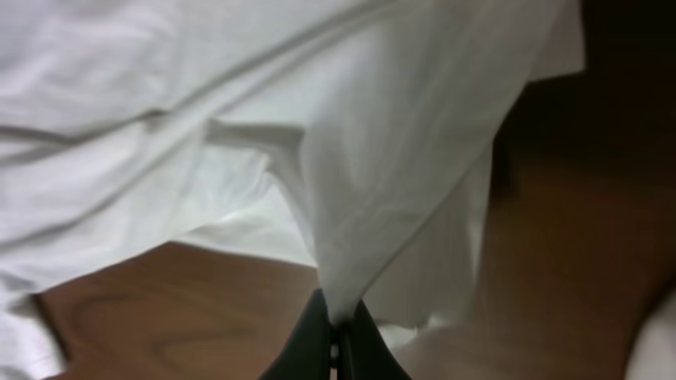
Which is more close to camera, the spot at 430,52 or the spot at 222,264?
spot at 430,52
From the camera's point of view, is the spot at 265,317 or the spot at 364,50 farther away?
spot at 265,317
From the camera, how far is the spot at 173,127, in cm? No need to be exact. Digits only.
19
